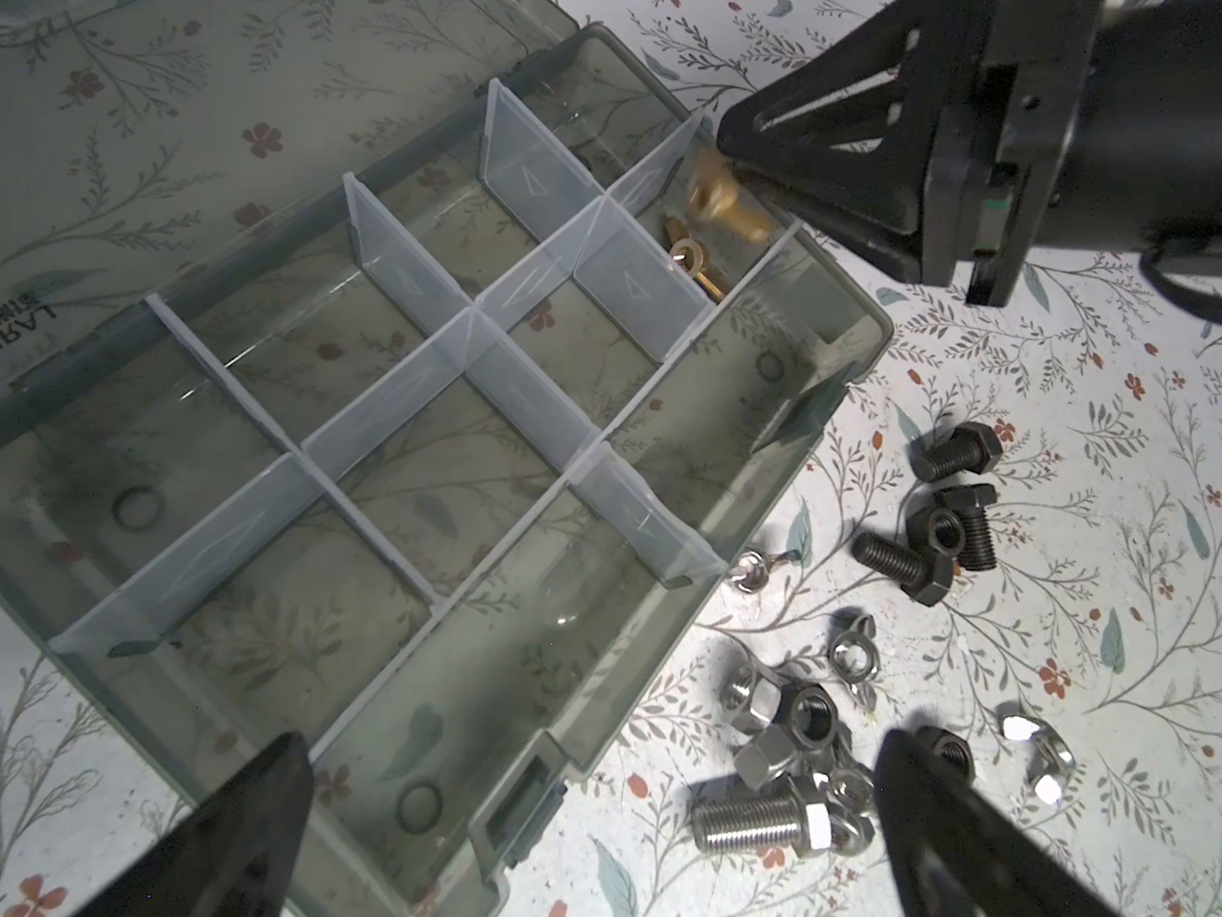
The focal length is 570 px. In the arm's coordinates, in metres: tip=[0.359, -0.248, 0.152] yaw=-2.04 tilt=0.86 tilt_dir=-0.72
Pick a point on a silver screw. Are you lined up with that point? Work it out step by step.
Silver screw: at (756, 813)
Where the gripper would land, going straight down: (495, 707)
Error right in the picture ≈ 0.099 m
Error up in the picture ≈ -0.036 m
Picture right, in the arm's axes = (cos(yaw), sin(yaw)) = (cos(-2.04), sin(-2.04)) = (-0.452, -0.892)
Picture up, in the arm's axes = (-sin(yaw), cos(yaw)) = (0.892, -0.452)
Move = error right × picture right + error up × picture up = 0.099 × (-0.452, -0.892) + (-0.036) × (0.892, -0.452) = (-0.077, -0.072) m
New position = tip + move = (0.359, -0.248) + (-0.077, -0.072) = (0.282, -0.320) m
Distance to move = √((-0.077)² + (-0.072)²) = 0.105 m
Lined up (within 0.02 m)? 0.105 ≥ 0.02, so no
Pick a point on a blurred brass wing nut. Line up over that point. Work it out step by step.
Blurred brass wing nut: at (718, 197)
Where the gripper would land, going straight down: (495, 707)
Error right in the picture ≈ 0.074 m
Error up in the picture ≈ 0.182 m
Picture right, in the arm's axes = (cos(yaw), sin(yaw)) = (cos(-2.04), sin(-2.04)) = (-0.452, -0.892)
Picture up, in the arm's axes = (-sin(yaw), cos(yaw)) = (0.892, -0.452)
Move = error right × picture right + error up × picture up = 0.074 × (-0.452, -0.892) + 0.182 × (0.892, -0.452) = (0.129, -0.148) m
New position = tip + move = (0.359, -0.248) + (0.129, -0.148) = (0.488, -0.396) m
Distance to move = √(0.129² + (-0.148)²) = 0.196 m
Lined up already (within 0.02 m)? 0.196 ≥ 0.02, so no
